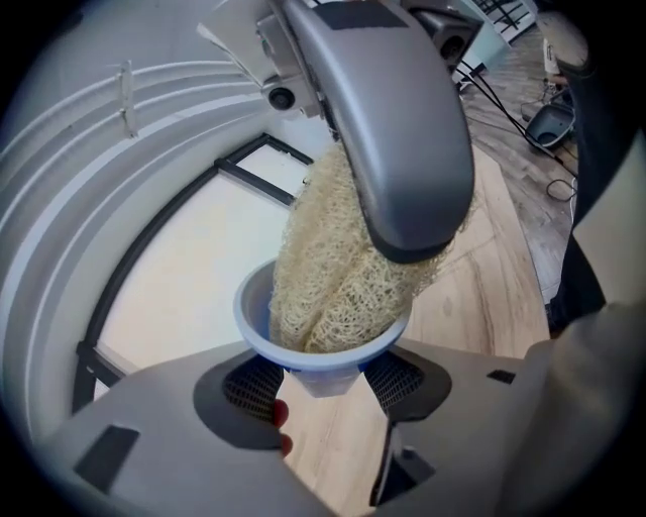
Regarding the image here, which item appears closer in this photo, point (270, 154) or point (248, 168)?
point (248, 168)

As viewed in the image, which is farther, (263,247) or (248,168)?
(248,168)

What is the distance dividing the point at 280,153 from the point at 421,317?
210.2 centimetres

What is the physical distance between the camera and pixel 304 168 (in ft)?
5.642

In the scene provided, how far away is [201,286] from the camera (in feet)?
2.492

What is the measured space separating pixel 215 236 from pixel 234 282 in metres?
0.356

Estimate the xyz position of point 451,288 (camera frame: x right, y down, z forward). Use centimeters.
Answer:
(17.2, 3.7, 16.5)

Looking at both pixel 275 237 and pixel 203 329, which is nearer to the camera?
pixel 203 329

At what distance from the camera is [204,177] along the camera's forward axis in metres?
0.985

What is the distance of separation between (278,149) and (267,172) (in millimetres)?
552

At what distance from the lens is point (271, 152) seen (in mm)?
1542

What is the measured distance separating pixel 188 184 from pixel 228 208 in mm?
399

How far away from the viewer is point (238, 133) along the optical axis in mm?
1118

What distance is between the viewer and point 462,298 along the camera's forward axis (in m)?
0.146

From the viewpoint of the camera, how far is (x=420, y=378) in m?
0.041

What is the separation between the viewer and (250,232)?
1.065m

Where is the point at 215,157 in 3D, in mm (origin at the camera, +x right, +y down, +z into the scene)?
(-939, -916, 1026)
